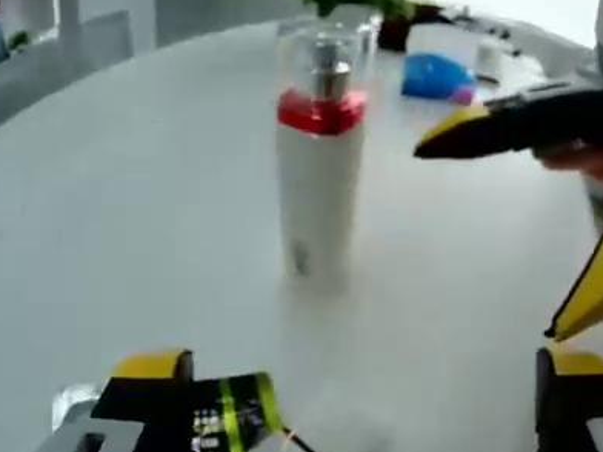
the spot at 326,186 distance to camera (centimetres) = 16.4
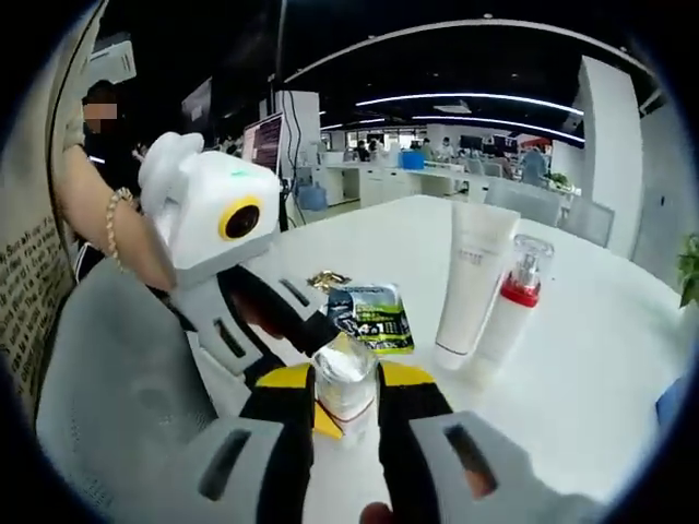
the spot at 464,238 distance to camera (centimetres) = 17.8
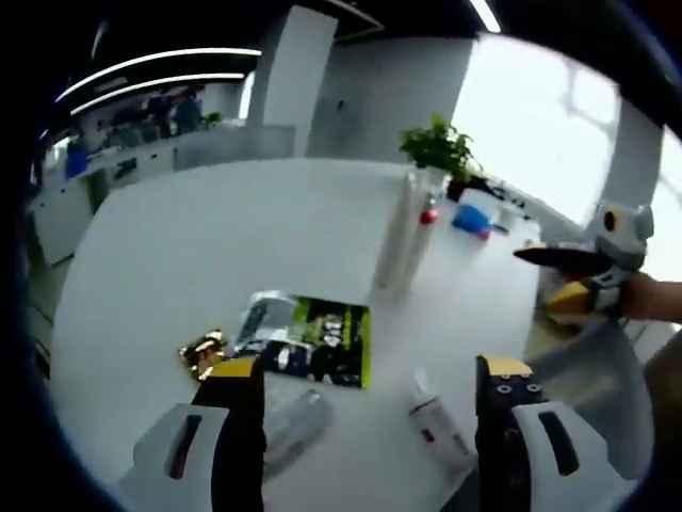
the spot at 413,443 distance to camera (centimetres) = 16.4
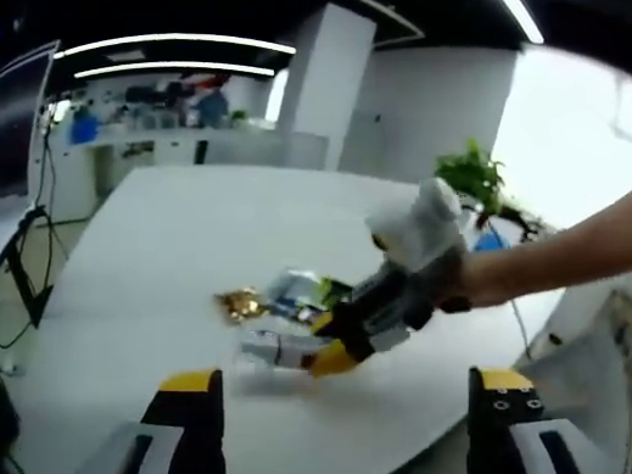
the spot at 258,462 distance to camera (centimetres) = 15.2
